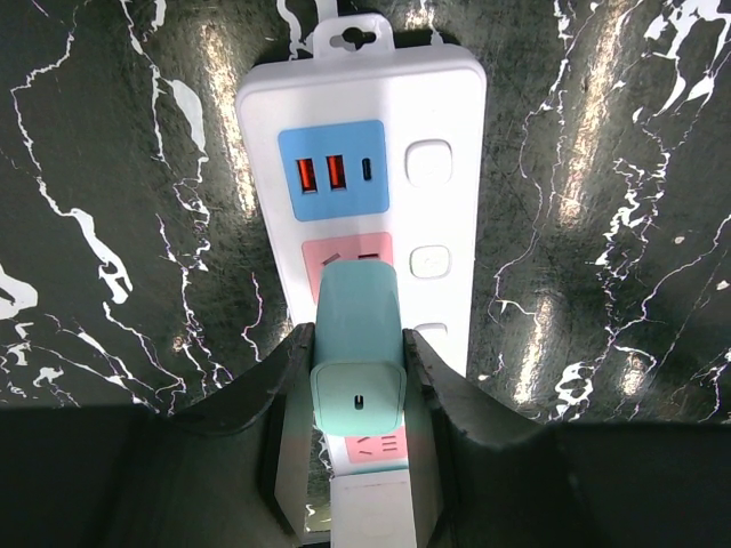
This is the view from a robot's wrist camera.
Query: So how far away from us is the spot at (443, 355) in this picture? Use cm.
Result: Maybe 21.1 cm.
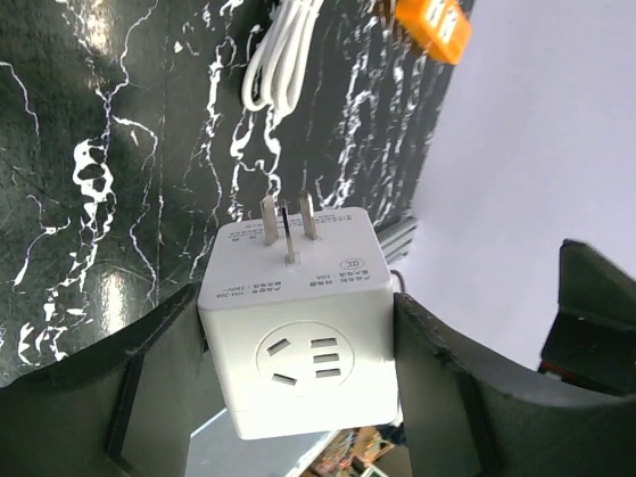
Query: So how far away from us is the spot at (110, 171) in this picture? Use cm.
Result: Maybe 28.3 cm.
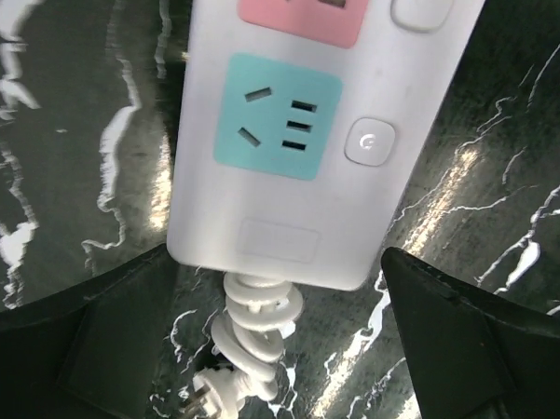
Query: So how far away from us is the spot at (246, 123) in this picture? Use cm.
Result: Maybe 10.9 cm.
